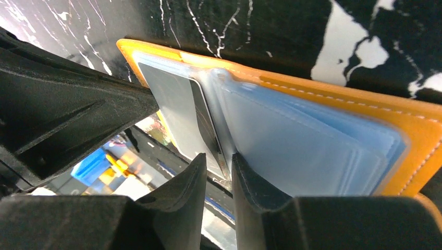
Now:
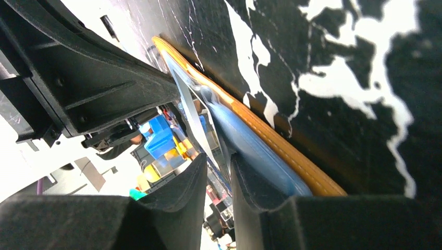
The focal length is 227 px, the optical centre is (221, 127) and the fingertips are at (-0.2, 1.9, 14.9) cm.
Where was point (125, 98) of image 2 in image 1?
[95, 123]
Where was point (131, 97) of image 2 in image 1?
[101, 120]
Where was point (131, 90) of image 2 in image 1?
[100, 111]
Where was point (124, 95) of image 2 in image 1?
[93, 119]
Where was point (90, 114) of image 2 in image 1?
[51, 151]
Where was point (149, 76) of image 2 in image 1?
[121, 91]
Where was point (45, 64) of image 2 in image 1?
out of view
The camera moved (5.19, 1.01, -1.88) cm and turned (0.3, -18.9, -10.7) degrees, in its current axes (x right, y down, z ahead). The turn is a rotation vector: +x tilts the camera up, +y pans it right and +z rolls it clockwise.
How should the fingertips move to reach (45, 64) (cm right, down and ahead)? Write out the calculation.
Match in image 1: out of view, so can't triangulate
Depth by eye ≈ 13.6 cm
Right of the camera ≈ -10.7 cm
Down from the camera ≈ -3.8 cm
Offset = (right, down, depth) - fingertips = (-10.7, -3.8, 13.6) - (-0.2, 1.9, 14.9) = (-10.5, -5.7, -1.3) cm
Would the fingertips close on that exact spot? no
